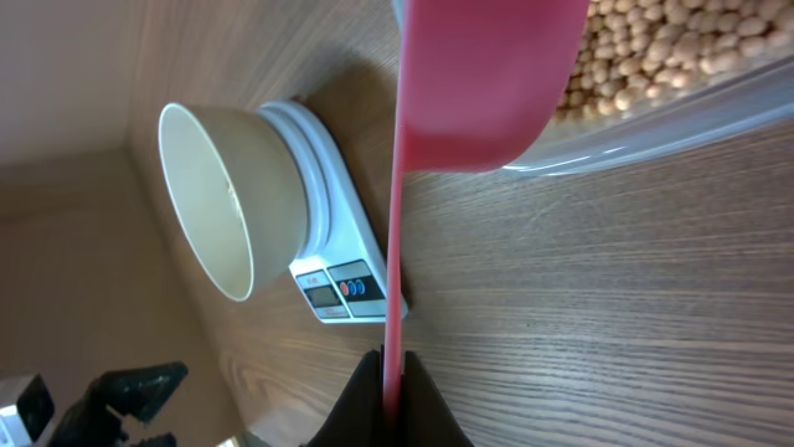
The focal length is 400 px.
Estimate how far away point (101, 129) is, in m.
0.86
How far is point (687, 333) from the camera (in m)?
0.19
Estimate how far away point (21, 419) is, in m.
0.30
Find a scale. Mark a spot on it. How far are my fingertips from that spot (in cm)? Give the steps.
Where the fingertips would meet: pixel (392, 370), depth ≈ 9.5 cm
Scale: pixel (338, 266), depth ≈ 36.2 cm
Ahead = object depth - fingertip depth = 36.2 - 9.5 = 26.7 cm
Right of the fingertips ≈ -4.9 cm
Down from the fingertips ≈ 0.4 cm
Distance = √(ahead² + right² + down²) = √(26.7² + (-4.9)² + 0.4²) = 27.1 cm
